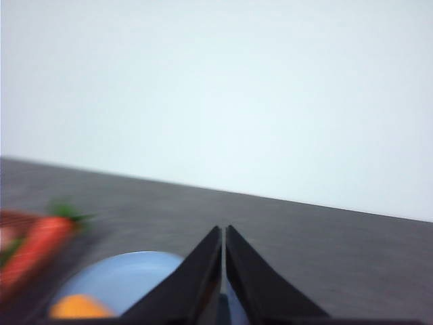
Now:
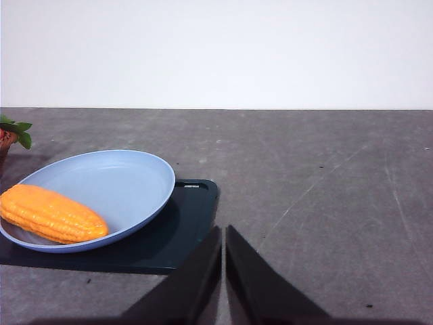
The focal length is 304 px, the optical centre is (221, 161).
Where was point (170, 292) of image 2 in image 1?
on the gripper
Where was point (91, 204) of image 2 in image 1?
hidden
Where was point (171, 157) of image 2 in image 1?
hidden
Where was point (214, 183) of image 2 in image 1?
hidden
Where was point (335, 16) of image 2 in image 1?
[369, 130]
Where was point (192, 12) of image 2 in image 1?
[238, 112]
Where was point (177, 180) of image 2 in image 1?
hidden
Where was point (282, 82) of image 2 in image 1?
[313, 179]
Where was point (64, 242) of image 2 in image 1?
out of view
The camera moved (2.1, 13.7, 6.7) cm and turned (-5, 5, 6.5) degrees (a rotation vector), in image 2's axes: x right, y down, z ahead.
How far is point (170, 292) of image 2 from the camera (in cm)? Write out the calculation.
Match in image 1: it moves with the camera, so can't triangulate
Depth by eye ≈ 7.4 cm
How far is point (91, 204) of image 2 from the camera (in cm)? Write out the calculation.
Match in image 1: hidden, so can't triangulate
Depth by eye ≈ 39.0 cm
